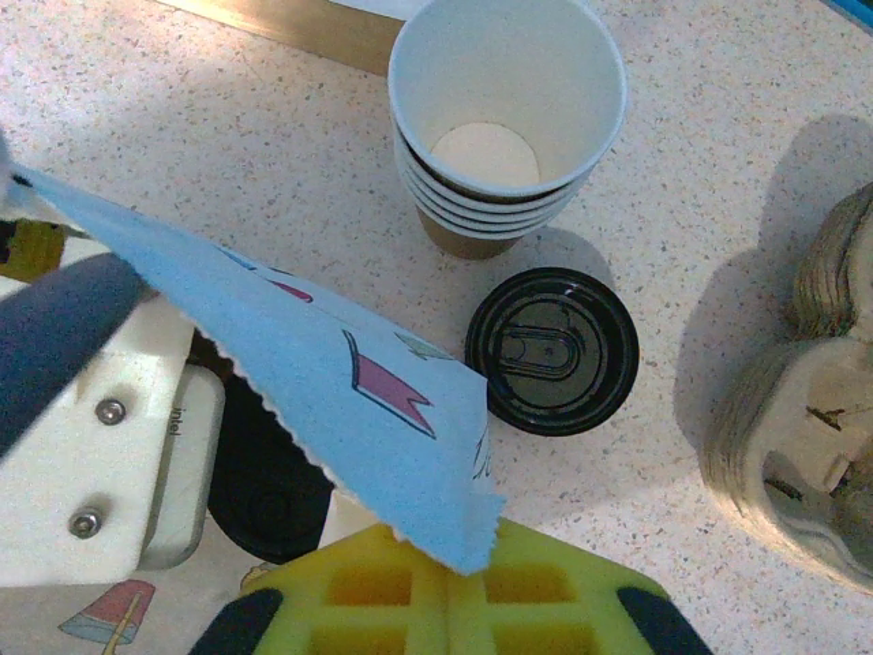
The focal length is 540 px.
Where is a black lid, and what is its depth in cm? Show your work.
Location: (553, 344)
Endpoints: (516, 275), (592, 428)
Apparent size = √((592 − 516)² + (428 − 275)²) = 171 px
True size ≈ 8.9 cm
Distance from the camera = focal length × true size / apparent size = 540 × 8.9 / 171 = 28.1 cm
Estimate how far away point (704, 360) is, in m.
0.328
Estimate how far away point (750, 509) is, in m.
0.242
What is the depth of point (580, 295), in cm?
29.0
